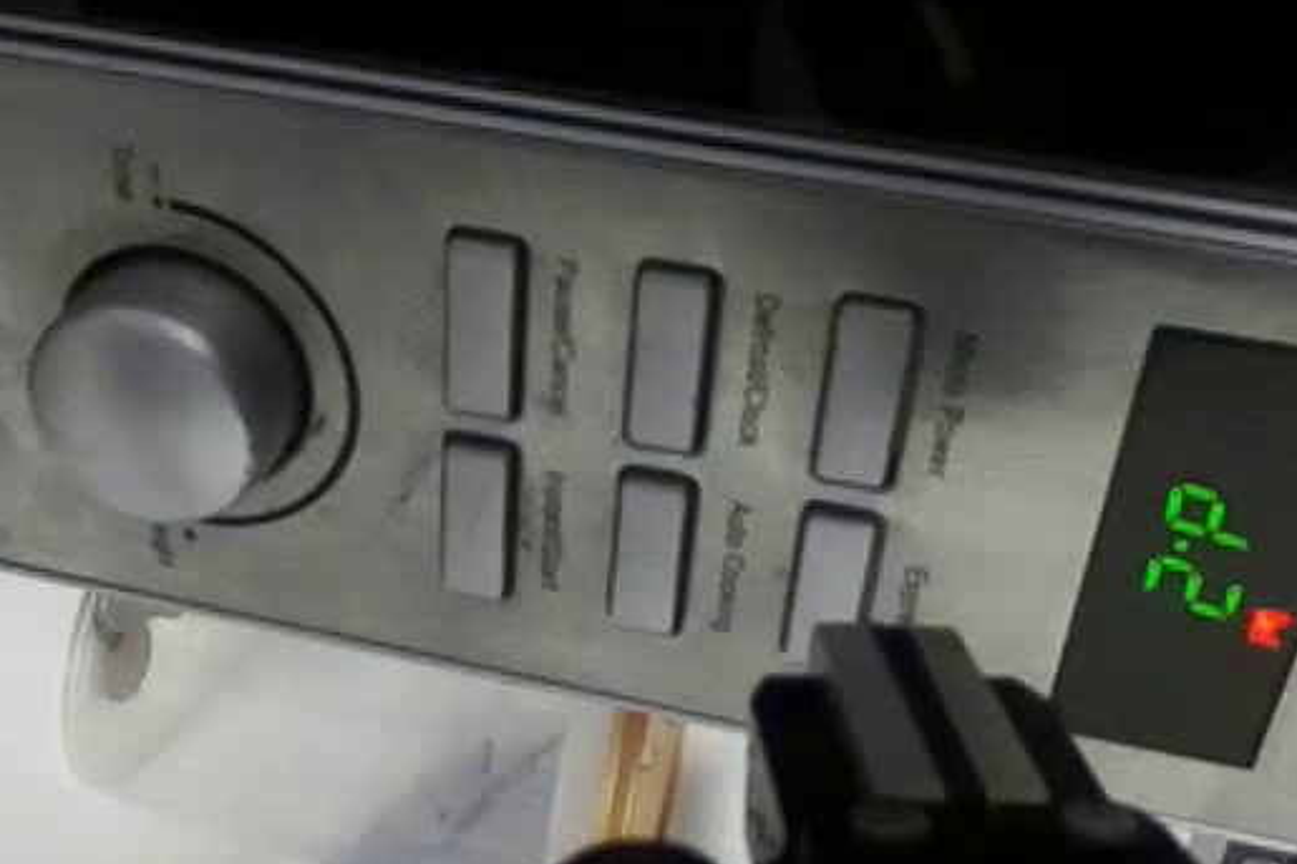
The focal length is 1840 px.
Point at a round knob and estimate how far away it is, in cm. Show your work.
Pixel: (172, 389)
Opposite edges: (73, 295), (258, 480)
Size in the image = √((258 − 73)² + (480 − 295)²) = 262 px
Physical size ≈ 3.0 cm
Depth = focal length × physical size ÷ size in the image = 1840 × 3.0 ÷ 262 = 21.1 cm
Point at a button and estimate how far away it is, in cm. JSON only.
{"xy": [877, 326], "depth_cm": 19.1}
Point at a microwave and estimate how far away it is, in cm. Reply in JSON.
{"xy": [588, 149], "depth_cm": 19.0}
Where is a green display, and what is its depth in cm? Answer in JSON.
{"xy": [1192, 497], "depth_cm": 19.3}
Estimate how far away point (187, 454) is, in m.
0.221
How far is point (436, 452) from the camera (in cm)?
22.2
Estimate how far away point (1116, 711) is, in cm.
21.1
